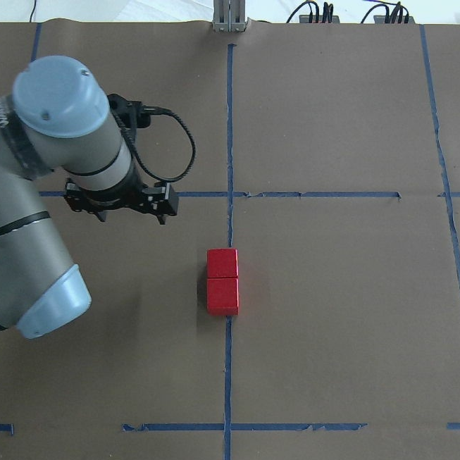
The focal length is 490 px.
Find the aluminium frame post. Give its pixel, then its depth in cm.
(227, 15), 99.2 cm
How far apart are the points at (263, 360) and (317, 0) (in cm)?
84.4
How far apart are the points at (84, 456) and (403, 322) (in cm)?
54.5
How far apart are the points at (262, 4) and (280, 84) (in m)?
0.343
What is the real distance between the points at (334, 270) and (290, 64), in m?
0.445
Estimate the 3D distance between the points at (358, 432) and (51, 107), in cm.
62.3
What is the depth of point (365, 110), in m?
0.971
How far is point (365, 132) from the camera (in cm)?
94.4
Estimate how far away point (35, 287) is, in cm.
46.9
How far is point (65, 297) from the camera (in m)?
0.481
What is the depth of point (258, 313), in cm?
82.1
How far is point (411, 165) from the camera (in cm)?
92.7
